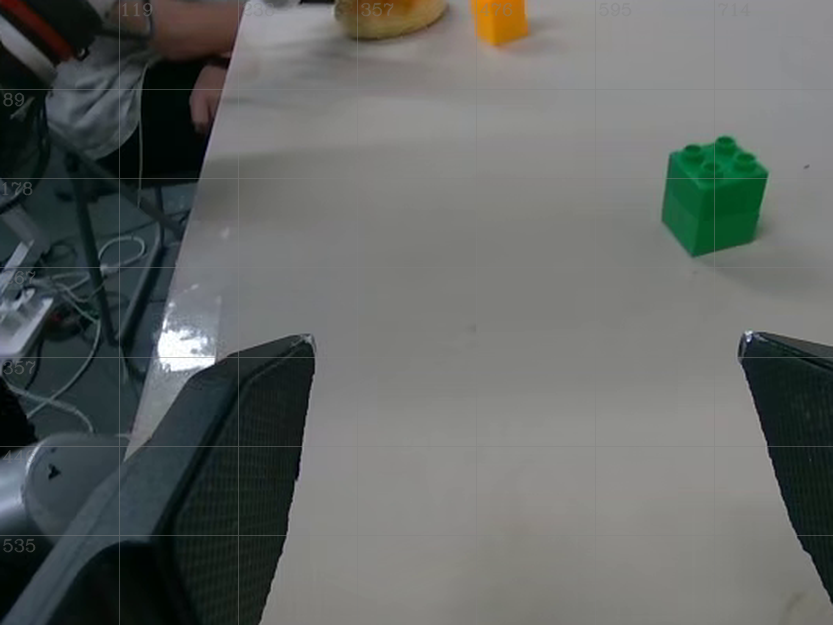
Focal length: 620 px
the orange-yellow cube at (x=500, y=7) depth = 45.7 centimetres
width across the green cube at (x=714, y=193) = 4.1 centimetres
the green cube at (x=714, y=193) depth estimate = 25.3 centimetres
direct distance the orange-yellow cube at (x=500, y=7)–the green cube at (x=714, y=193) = 27.6 centimetres
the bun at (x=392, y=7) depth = 50.0 centimetres
